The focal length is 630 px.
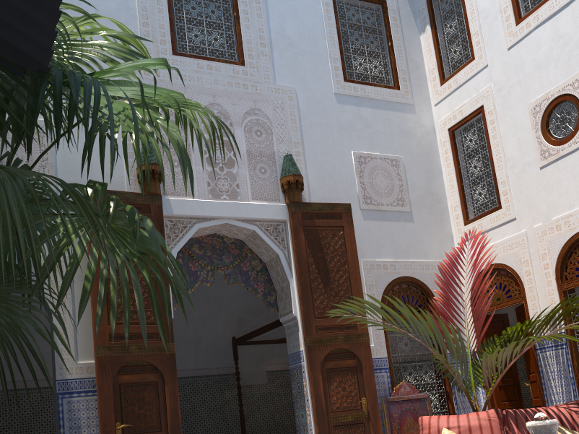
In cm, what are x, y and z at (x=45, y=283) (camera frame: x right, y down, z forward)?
(-144, 39, 367)

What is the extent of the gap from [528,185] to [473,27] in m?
1.63

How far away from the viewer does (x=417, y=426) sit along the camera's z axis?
5126 millimetres

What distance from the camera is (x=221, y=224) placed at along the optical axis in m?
5.12

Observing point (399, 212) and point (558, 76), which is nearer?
point (558, 76)

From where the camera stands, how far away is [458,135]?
6.35 meters

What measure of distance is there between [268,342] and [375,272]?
8.24 ft

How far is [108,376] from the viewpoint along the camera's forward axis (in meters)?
4.14

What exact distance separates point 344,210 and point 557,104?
1847 mm

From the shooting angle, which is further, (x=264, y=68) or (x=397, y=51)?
(x=397, y=51)

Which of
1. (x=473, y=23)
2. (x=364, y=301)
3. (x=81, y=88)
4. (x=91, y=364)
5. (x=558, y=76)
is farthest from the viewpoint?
(x=473, y=23)

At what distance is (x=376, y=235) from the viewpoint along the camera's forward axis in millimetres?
5718

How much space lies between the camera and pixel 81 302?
12.2 feet

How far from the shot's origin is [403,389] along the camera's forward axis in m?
5.19

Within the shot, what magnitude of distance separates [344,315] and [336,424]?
87 cm

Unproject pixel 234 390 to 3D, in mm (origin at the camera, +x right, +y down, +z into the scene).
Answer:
(-664, 2102, 7495)

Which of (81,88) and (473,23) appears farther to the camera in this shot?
(473,23)

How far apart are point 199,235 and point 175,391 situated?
4.51 feet

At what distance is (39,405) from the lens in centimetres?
646

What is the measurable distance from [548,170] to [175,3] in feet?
14.0

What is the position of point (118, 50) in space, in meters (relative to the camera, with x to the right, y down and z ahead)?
(-0.93, -0.89, 3.58)

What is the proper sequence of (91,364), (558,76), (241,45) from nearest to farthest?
(91,364), (558,76), (241,45)

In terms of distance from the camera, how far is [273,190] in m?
5.38
